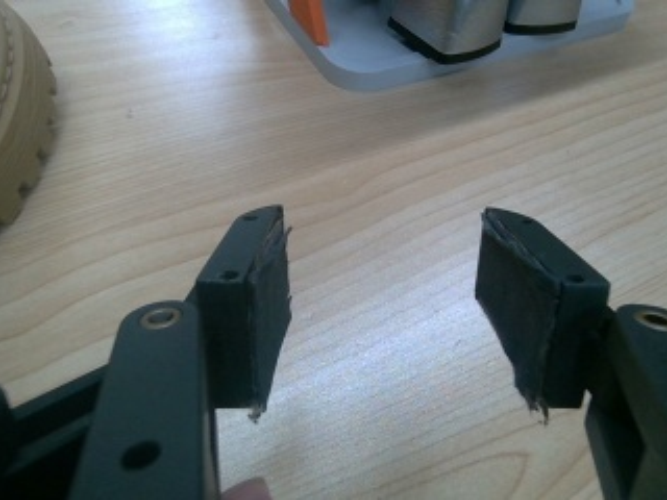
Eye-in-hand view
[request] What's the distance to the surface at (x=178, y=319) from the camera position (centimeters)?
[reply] That's 7.5 cm.
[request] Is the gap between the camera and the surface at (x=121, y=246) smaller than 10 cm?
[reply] No
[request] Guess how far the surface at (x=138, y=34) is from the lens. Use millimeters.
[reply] The camera is 262 mm from the surface at (x=138, y=34).
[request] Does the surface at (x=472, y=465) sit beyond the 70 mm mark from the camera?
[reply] Yes
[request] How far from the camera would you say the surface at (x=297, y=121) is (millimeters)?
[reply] Estimated at 229 mm.
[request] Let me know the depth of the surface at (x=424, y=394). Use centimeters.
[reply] It's about 15.4 cm away.
